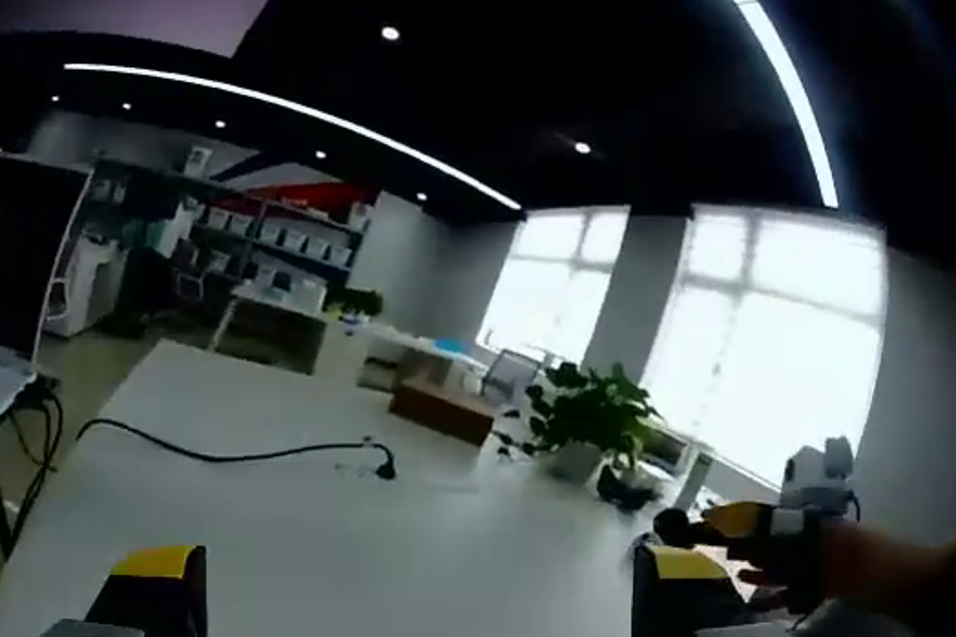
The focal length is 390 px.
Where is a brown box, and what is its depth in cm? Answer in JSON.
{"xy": [458, 415], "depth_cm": 110.3}
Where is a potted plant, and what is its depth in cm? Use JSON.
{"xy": [588, 420], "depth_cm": 105.0}
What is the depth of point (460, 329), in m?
5.093
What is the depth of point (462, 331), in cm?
505.4
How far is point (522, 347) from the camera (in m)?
4.069
